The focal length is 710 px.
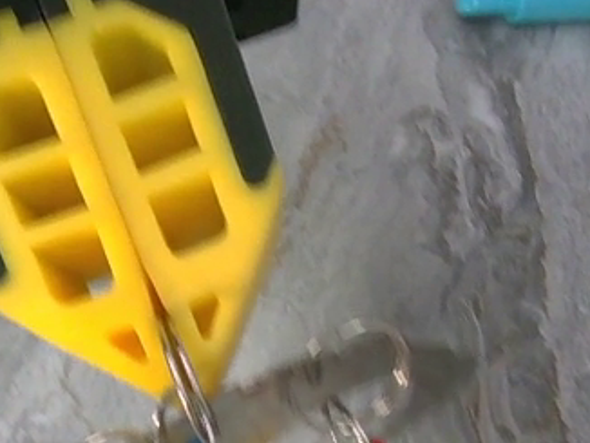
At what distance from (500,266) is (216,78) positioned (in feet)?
0.95

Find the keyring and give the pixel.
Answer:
(192,384)

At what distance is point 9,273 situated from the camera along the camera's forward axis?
0.10m

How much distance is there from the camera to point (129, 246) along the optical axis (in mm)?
107

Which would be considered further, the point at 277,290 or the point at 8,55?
the point at 277,290

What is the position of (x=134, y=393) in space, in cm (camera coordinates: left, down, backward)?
(7.1, 7.6, -30.5)

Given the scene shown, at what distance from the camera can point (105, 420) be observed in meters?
0.30

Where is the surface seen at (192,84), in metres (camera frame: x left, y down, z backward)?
(0.016, -0.021, -0.108)

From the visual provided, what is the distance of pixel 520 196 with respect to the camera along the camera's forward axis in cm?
39.9

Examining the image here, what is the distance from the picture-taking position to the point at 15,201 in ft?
0.35

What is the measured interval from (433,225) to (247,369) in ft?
0.43

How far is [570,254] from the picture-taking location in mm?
382

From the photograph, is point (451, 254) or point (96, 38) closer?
point (96, 38)

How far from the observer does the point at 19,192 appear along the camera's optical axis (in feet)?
0.35

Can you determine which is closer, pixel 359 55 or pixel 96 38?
pixel 96 38

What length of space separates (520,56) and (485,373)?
0.23 m

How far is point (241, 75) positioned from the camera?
0.361 ft
